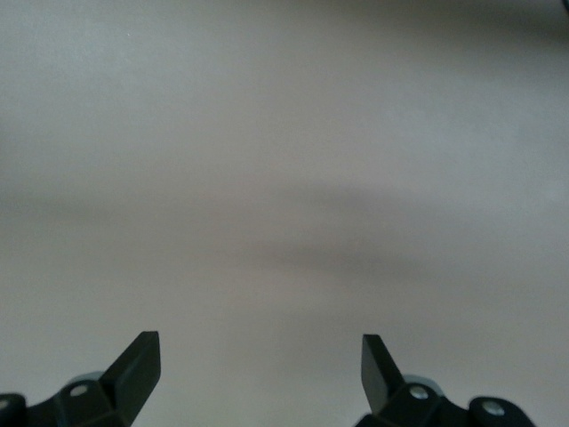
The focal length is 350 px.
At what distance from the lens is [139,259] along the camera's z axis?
0.51 m

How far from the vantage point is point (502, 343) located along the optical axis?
623 mm

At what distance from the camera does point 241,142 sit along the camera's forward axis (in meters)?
0.48

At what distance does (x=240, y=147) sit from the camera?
1.597 ft

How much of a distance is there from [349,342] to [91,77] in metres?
0.56

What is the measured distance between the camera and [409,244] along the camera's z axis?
0.55m

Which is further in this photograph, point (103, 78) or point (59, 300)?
point (59, 300)

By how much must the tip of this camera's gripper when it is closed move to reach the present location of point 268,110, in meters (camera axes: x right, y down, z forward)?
(-0.014, -0.204, 0.314)

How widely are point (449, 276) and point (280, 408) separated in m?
0.38

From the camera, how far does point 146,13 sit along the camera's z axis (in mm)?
431

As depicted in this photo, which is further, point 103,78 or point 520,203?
point 520,203

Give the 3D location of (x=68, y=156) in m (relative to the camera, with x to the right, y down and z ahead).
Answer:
(-0.297, -0.080, 0.465)

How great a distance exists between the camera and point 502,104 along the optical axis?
1.672 ft

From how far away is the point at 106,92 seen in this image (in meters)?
0.45

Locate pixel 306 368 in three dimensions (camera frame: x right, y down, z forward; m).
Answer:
(0.034, 0.266, 0.594)

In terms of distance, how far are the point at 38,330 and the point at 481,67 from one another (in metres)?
0.77

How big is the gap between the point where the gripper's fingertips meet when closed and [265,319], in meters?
0.41

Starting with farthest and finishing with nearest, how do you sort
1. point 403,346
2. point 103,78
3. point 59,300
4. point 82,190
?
point 403,346, point 59,300, point 82,190, point 103,78

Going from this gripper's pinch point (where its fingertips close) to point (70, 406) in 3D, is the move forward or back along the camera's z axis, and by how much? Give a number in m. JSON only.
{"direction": "back", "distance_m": 0.066}

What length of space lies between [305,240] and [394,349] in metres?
0.26

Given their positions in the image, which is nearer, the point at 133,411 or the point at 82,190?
the point at 133,411

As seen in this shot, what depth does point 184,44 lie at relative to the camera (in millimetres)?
445

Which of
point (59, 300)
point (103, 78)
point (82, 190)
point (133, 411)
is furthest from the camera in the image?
point (59, 300)

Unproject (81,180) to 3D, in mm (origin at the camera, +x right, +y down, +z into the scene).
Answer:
(-286, -48, 475)

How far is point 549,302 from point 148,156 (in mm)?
718

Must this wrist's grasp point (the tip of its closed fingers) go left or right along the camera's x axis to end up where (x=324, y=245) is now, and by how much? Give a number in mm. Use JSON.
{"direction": "right", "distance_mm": 70}

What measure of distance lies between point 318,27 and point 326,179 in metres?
0.21
